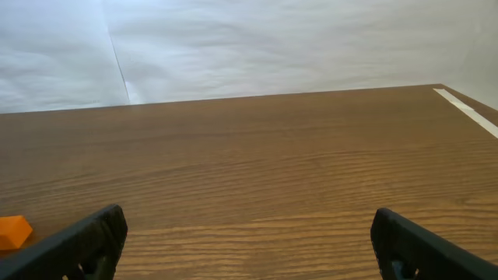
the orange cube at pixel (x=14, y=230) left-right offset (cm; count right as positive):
-27.0
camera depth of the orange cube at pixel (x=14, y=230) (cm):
28.3
